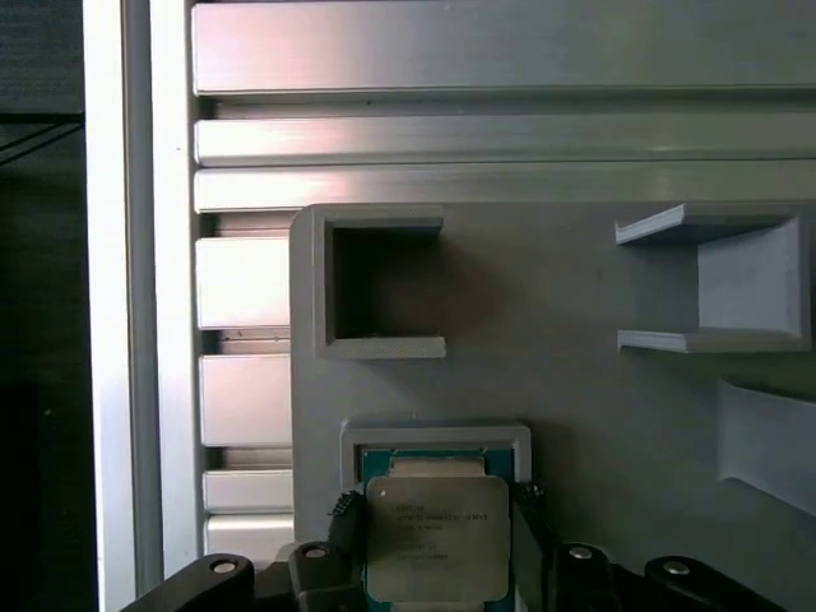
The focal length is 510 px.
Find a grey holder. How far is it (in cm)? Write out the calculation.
Location: (749, 249)
Edge pixels: (711, 205), (715, 353)
Span in pixels = √((715 − 711)² + (353 − 205)²) = 148 px
Real span ≈ 3.8 cm
Depth = focal length × real span ÷ span in pixels = 510 × 3.8 ÷ 148 = 13.1 cm
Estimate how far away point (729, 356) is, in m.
0.167
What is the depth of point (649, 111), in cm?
17.3
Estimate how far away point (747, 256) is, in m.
0.142
